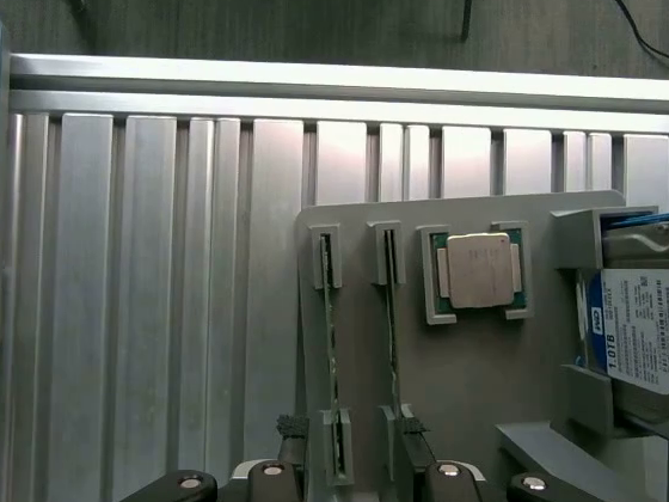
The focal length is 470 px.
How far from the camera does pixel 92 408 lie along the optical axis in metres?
0.282

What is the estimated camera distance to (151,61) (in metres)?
0.292

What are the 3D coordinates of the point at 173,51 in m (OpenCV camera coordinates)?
(-0.392, -0.485, 1.140)

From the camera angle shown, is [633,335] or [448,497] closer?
[448,497]

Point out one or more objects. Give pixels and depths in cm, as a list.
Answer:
- grey holder (473, 381): 28.8 cm
- ram (332, 351): 26.7 cm
- processor (478, 271): 27.6 cm
- bare slatted table (139, 323): 28.5 cm

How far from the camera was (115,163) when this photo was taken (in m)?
0.291

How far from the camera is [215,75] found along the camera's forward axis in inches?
11.58

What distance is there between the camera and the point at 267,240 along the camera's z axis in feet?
0.954

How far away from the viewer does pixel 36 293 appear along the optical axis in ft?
0.929

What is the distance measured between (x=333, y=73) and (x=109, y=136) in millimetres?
146

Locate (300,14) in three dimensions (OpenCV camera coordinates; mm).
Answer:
(-85, -588, 1169)

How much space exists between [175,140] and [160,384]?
15.1cm

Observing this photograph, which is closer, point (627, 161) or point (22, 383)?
point (22, 383)

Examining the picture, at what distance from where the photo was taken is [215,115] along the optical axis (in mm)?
293

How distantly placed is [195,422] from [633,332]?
0.819 feet

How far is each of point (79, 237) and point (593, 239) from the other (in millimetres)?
300

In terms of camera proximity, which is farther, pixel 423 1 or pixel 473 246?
pixel 423 1

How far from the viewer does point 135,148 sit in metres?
0.289
